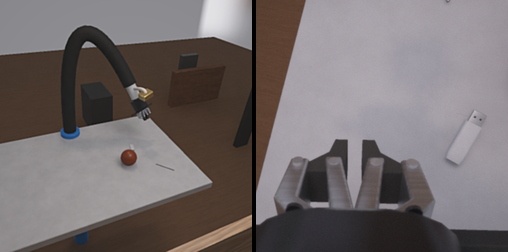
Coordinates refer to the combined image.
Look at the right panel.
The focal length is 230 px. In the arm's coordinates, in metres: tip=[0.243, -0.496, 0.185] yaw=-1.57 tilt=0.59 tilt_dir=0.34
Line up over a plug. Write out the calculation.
Plug: at (465, 138)
Spot straight below the gripper: (379, 143)
Gap right in the picture: about 0.080 m
Gap up in the picture: about 0.008 m
Picture right, in the arm's axes = (cos(yaw), sin(yaw)) = (cos(-1.57), sin(-1.57)) = (0.001, -1.000)
Picture up, in the arm's axes = (-sin(yaw), cos(yaw)) = (1.000, 0.001)
Move = gap right * picture right + gap up * picture up = 0.080 * (0.001, -1.000) + 0.008 * (1.000, 0.001) = (0.008, -0.080) m
Target = tip + move = (0.243, -0.496) + (0.008, -0.080) = (0.251, -0.576) m
Distance to move = sqrt(0.008^2 + (-0.080)^2) = 0.080 m
Lined up already (within 0.02 m)? 0.080 >= 0.02, so no
